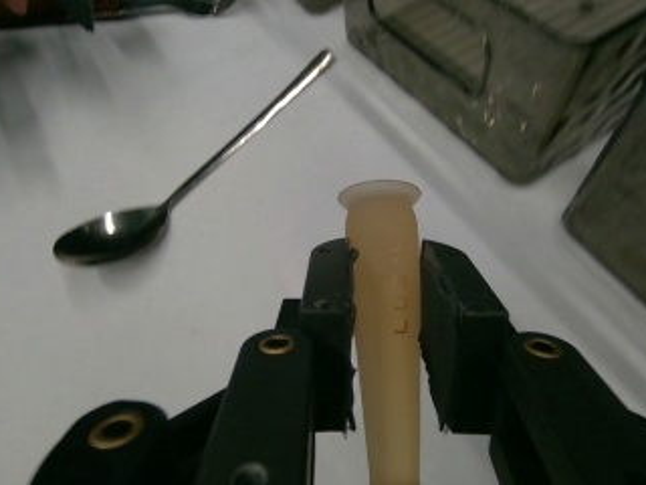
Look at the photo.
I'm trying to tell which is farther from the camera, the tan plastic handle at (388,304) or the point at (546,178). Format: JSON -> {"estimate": "point at (546,178)"}
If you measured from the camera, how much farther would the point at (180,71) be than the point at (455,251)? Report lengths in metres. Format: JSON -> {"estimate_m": 0.188}
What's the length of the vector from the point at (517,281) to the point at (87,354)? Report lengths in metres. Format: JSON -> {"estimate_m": 0.184}
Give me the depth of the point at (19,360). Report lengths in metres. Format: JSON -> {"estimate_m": 0.194}
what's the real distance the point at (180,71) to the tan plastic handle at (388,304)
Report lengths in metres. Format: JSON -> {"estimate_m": 0.248}
